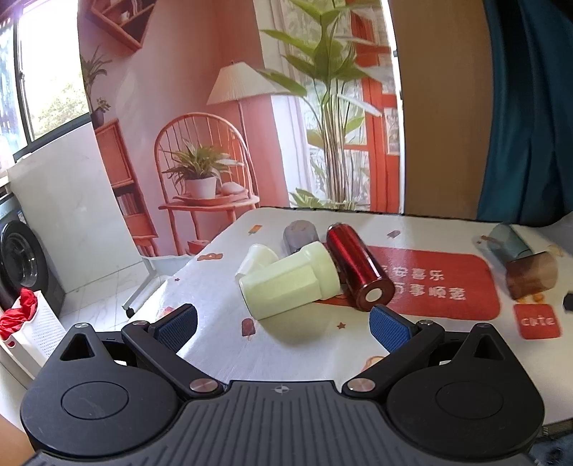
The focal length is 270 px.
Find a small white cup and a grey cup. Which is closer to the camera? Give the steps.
Small white cup: pixel (256, 260), depth ≈ 45.7 cm
Grey cup: pixel (301, 233), depth ≈ 52.2 cm
Depths: 45.7 < 52.2
Answer: small white cup
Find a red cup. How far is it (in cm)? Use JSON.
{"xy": [358, 271], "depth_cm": 40.0}
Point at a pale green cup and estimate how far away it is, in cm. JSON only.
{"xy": [290, 285], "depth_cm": 38.3}
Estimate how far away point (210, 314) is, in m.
0.43
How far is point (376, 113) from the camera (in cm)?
71.1
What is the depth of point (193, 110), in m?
0.82
